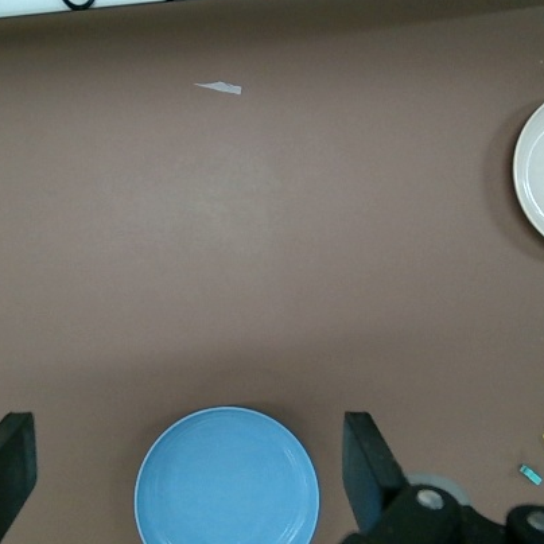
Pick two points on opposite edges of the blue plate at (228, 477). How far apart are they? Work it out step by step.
Physical size: about 19.1 cm
Opposite edges: (138, 475), (315, 475)
Size in pixels = 315 - 138 = 177 px
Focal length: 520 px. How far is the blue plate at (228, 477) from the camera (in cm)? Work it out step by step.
Depth = focal length * physical size / size in pixels = 520 * 19.1 / 177 = 56.1 cm
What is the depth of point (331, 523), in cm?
57.5
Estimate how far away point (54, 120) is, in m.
0.600
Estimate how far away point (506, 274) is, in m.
0.595
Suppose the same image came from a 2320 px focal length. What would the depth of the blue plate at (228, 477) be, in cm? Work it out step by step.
Depth = focal length * physical size / size in pixels = 2320 * 19.1 / 177 = 250.4 cm
